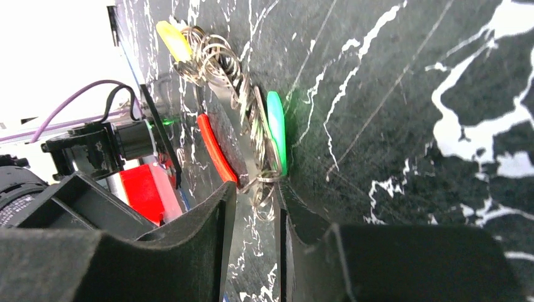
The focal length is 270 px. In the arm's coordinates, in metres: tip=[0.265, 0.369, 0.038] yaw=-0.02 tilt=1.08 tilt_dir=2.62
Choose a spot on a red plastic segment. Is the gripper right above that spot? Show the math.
Red plastic segment: at (227, 174)
Where the gripper would land: (284, 175)
Error right in the image ≈ -0.070 m
Error up in the image ≈ -0.031 m
Image right, in the arm's axes = (cos(yaw), sin(yaw)) = (cos(-0.02), sin(-0.02)) = (1.000, -0.020)
Image up, in the arm's axes = (-sin(yaw), cos(yaw)) = (0.020, 1.000)
Move = error right × image right + error up × image up = -0.070 × (1.000, -0.020) + (-0.031) × (0.020, 1.000) = (-0.071, -0.030) m
New position = tip + move = (0.265, 0.369) + (-0.071, -0.030) = (0.194, 0.339) m
Length of the move = √((-0.071)² + (-0.030)²) = 0.077 m
Lined up (within 0.02 m)? 0.077 ≥ 0.02, so no
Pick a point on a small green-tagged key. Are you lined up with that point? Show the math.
Small green-tagged key: at (275, 110)
Where the gripper would land: (284, 175)
Error right in the image ≈ 0.000 m
Error up in the image ≈ 0.040 m
Image right, in the arm's axes = (cos(yaw), sin(yaw)) = (cos(-0.02), sin(-0.02)) = (1.000, -0.020)
Image up, in the arm's axes = (-sin(yaw), cos(yaw)) = (0.020, 1.000)
Move = error right × image right + error up × image up = 0.000 × (1.000, -0.020) + 0.040 × (0.020, 1.000) = (0.001, 0.040) m
New position = tip + move = (0.265, 0.369) + (0.001, 0.040) = (0.266, 0.409) m
Length of the move = √(0.001² + 0.040²) = 0.040 m
Lined up (within 0.02 m)? 0.040 ≥ 0.02, so no
